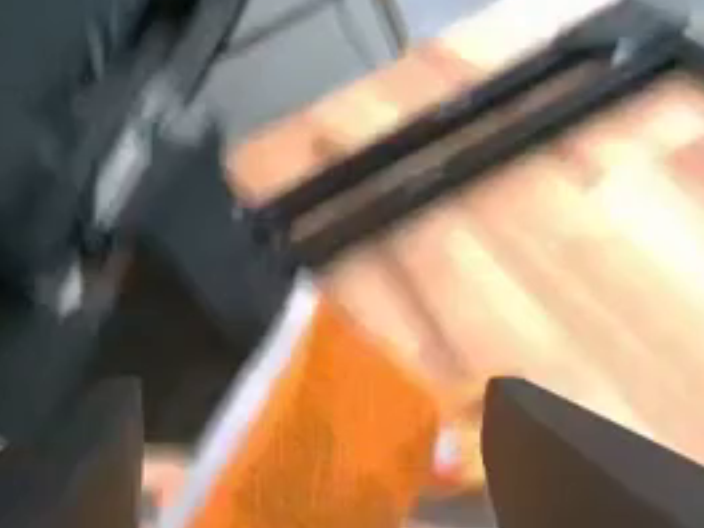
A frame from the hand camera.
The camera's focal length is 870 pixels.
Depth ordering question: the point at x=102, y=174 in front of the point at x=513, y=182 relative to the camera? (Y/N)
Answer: Y.
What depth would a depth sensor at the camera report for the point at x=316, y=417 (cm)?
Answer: Around 14.2 cm.
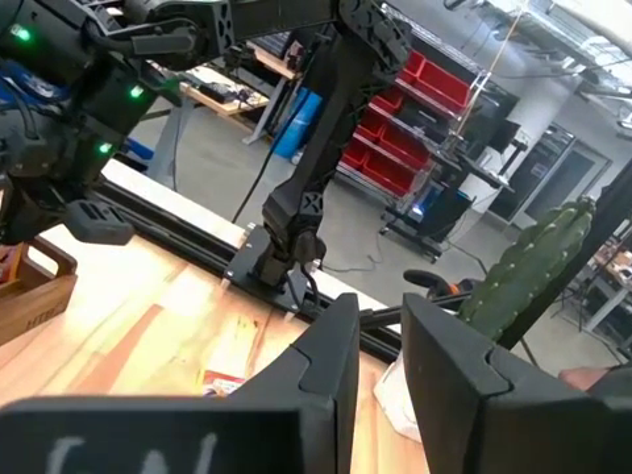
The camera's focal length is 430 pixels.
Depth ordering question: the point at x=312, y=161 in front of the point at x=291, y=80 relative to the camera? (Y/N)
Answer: Y.
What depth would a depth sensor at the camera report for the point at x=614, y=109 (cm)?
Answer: Around 450.0 cm.
